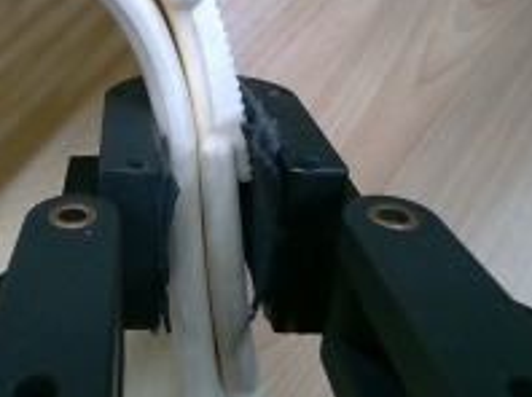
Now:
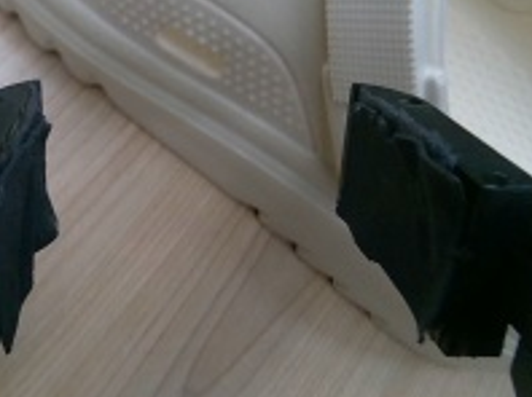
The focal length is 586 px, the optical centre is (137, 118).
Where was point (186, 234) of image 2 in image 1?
hidden
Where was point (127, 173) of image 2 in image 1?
hidden
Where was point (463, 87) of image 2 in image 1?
hidden
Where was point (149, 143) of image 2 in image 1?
hidden
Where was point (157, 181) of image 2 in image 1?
hidden
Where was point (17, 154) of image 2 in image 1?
on the gripper
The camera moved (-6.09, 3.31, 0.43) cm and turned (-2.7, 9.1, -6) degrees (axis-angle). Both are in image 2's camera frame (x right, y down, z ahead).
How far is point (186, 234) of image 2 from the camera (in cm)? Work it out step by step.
Same point in image 1: hidden, so can't triangulate
Depth by eye ≈ 16.9 cm
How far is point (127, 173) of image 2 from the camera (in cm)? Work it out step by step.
Same point in image 1: hidden, so can't triangulate
Depth by eye ≈ 16.9 cm
